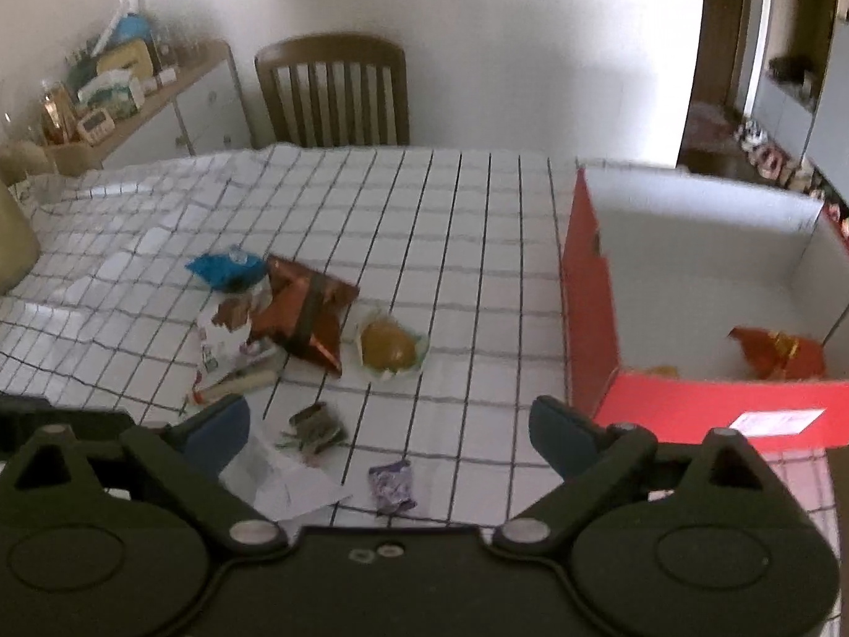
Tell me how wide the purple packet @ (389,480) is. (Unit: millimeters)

27 millimeters

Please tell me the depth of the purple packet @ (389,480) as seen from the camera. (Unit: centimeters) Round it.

29 centimeters

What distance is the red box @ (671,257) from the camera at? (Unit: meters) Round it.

0.39 meters

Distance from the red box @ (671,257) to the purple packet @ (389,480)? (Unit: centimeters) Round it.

33 centimeters

